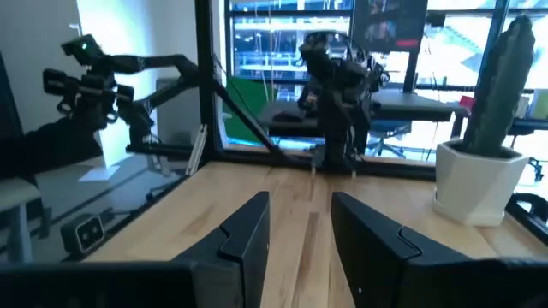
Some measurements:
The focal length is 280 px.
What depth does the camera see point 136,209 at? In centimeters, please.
Somewhere near 55.3 centimeters.
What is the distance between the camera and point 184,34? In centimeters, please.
Roughly 300.1 centimeters.
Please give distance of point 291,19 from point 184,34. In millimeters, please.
Around 1166 millimeters.
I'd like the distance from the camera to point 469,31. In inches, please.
109.6 inches, roughly.
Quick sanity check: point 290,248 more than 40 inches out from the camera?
no
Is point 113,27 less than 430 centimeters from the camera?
yes
